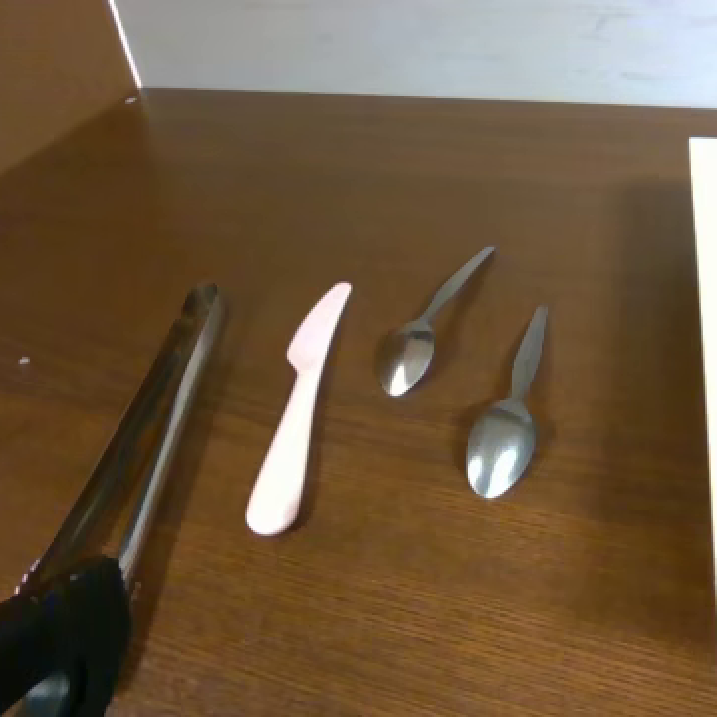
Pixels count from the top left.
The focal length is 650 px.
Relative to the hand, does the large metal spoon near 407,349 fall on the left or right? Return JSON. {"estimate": "left"}
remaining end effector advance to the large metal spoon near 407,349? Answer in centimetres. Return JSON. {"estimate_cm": 22.4}
